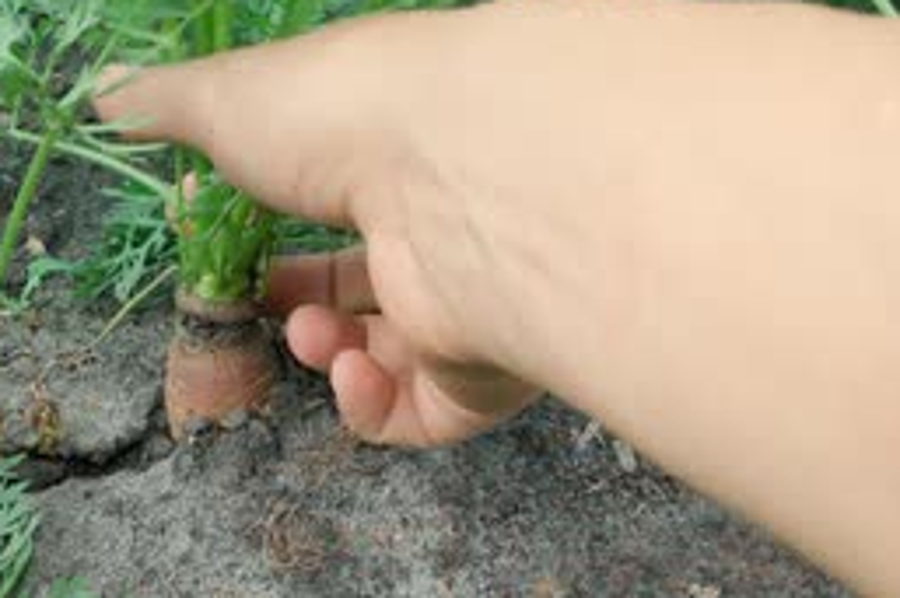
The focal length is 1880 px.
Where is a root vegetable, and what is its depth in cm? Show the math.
Location: (218, 372)
Edge pixels: (169, 417), (264, 330)
Span in the image = sqrt((264 - 169)^2 + (417 - 330)^2) = 129 px
Actual span ≈ 4.2 cm
Depth = focal length * actual span / span in the image = 1880 * 4.2 / 129 = 61.2 cm
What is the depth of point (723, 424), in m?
0.417
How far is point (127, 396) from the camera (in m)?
0.650
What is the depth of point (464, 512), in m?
0.605
